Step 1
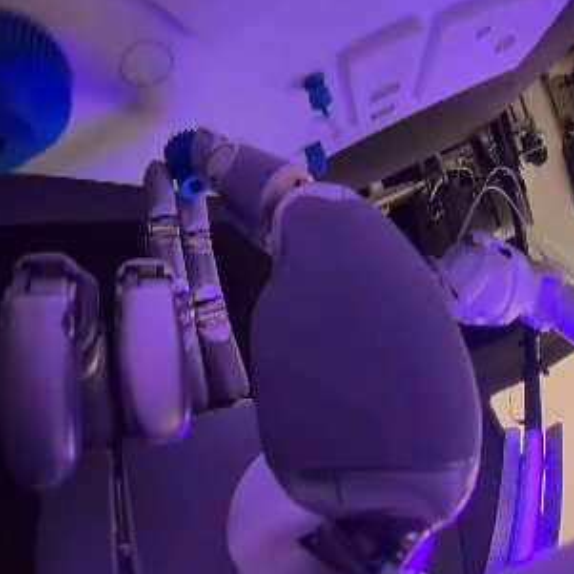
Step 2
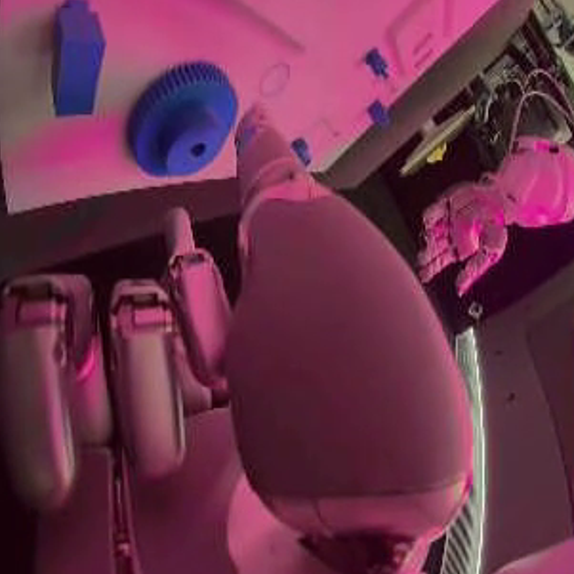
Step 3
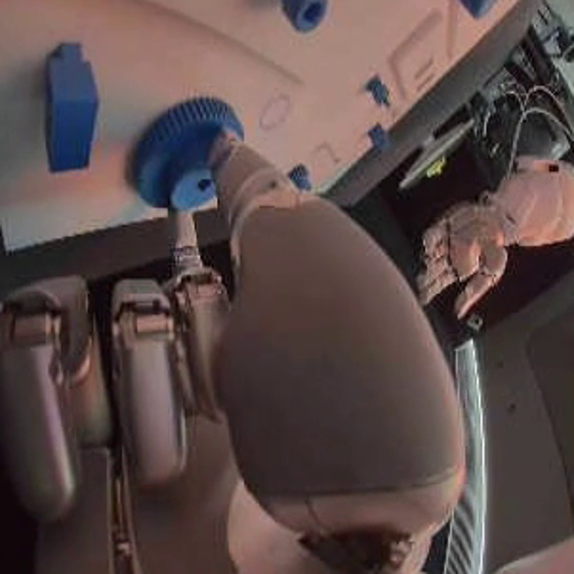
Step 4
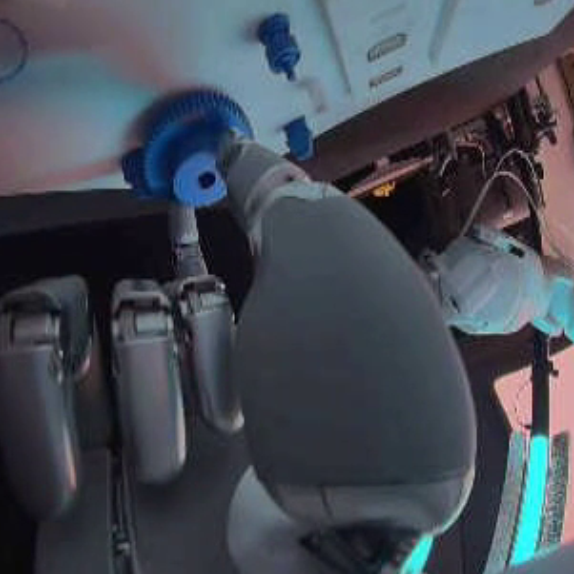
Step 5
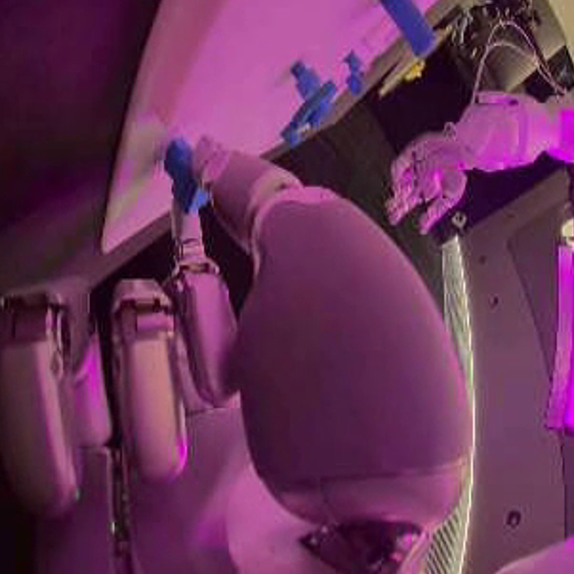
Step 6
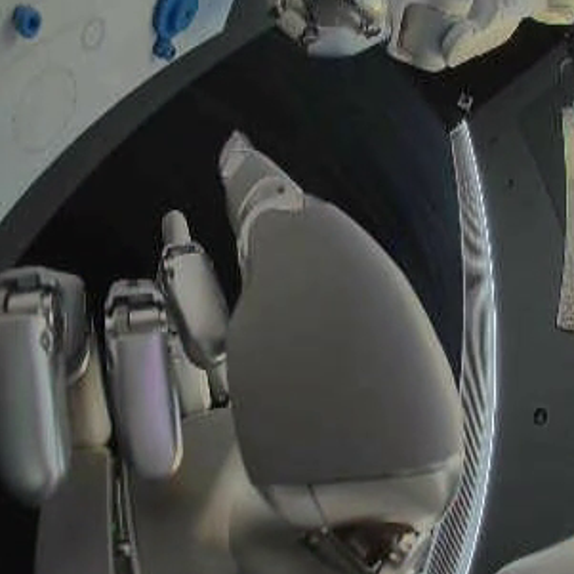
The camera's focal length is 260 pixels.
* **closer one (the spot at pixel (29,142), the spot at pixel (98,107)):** the spot at pixel (29,142)
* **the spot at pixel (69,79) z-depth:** 12.9cm
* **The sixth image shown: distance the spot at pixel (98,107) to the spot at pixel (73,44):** 8.7cm
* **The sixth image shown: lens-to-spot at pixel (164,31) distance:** 18.9cm
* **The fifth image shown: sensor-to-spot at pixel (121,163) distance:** 8.5cm
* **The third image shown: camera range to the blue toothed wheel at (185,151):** 11.3cm
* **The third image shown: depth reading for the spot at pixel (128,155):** 10.0cm
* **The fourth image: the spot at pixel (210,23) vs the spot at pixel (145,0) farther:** the spot at pixel (210,23)
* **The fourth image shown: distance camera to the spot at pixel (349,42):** 10.2cm
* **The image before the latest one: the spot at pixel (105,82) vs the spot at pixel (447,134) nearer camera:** the spot at pixel (105,82)
